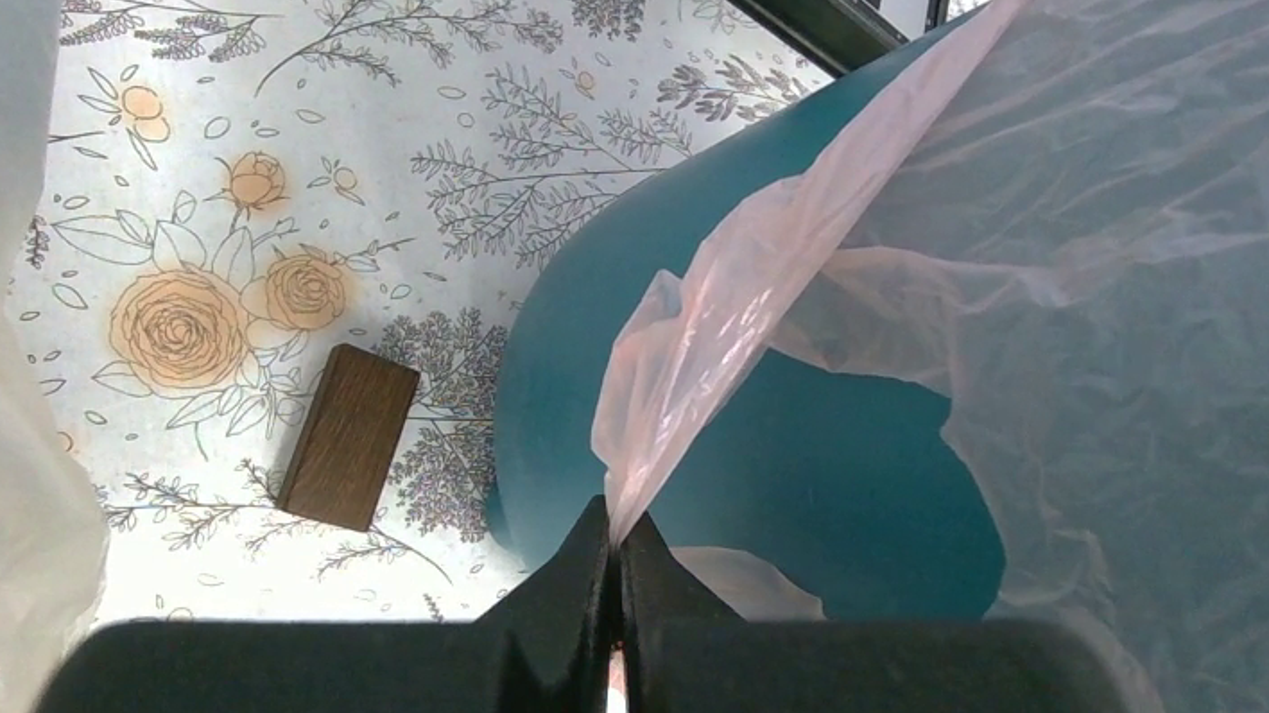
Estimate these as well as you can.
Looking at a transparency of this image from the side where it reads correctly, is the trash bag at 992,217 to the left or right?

right

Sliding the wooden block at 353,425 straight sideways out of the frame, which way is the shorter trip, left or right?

left

